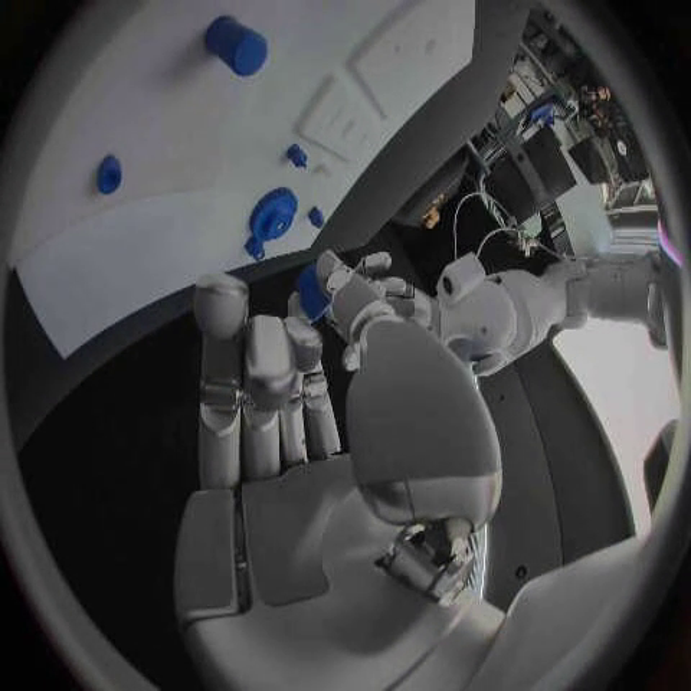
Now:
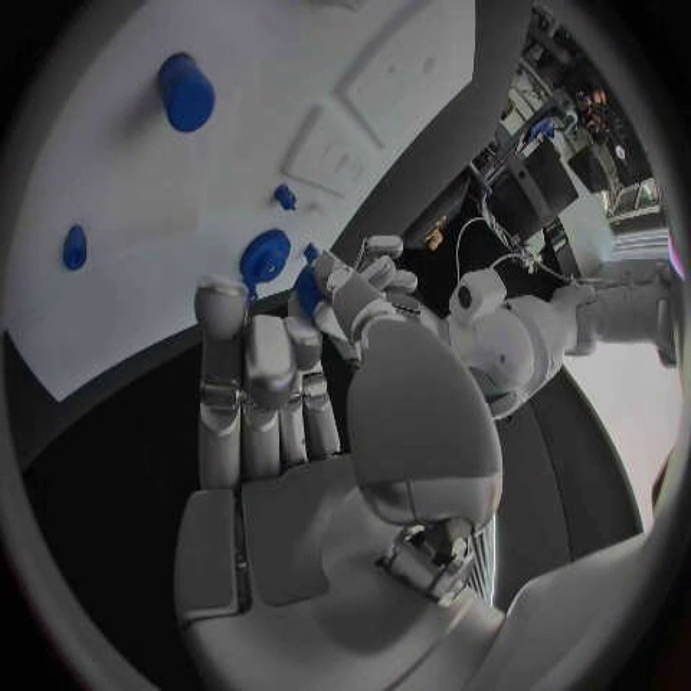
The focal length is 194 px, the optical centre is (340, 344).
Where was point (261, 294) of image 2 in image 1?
[268, 253]
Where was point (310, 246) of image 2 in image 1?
[314, 209]
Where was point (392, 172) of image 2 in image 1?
[392, 142]
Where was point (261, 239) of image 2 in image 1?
[271, 196]
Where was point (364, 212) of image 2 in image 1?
[365, 180]
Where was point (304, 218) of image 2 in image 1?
[312, 178]
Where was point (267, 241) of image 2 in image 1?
[277, 197]
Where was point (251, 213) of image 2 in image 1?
[264, 169]
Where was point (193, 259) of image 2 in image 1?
[209, 209]
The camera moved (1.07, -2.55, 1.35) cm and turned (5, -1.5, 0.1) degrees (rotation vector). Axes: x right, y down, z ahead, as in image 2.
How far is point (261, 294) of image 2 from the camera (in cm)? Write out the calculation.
Match in image 1: (268, 253)
Lens distortion: too large to triangulate
Depth by eye ≈ 26.0 cm
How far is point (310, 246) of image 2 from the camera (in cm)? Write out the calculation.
Match in image 1: (314, 209)
Lens distortion: too large to triangulate
Depth by eye ≈ 25.4 cm
